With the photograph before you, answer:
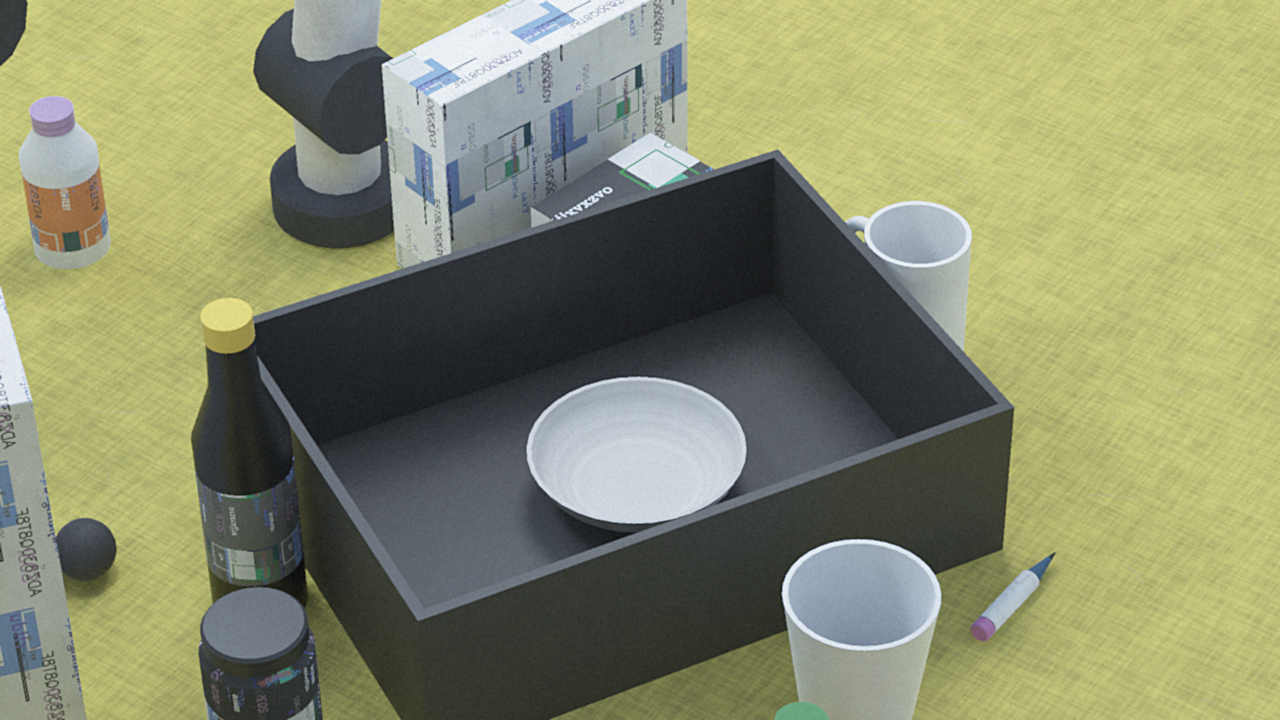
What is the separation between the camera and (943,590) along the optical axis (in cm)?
208.1

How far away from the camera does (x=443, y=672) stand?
193.1cm

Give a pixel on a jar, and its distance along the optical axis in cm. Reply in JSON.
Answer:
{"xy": [259, 658], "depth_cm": 186.7}

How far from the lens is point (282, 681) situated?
1880mm

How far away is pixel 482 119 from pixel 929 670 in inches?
19.36

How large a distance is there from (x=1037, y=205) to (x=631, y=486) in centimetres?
42.0

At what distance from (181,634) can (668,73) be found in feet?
1.819

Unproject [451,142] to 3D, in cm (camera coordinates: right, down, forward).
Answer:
(-12.6, -14.5, 221.4)

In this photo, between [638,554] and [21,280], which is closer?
[638,554]

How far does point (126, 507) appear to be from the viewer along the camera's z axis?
7.048 ft

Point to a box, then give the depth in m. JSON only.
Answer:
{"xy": [525, 112], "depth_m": 2.250}

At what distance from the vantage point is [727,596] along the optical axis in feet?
6.593

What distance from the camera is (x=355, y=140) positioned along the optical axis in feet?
7.547

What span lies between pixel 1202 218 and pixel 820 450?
1.236 ft

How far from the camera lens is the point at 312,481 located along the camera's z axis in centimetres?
201.8

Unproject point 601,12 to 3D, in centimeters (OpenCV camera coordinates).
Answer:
(-2.6, -23.8, 227.0)

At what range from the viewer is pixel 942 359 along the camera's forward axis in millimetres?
2087

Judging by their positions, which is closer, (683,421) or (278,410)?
(278,410)
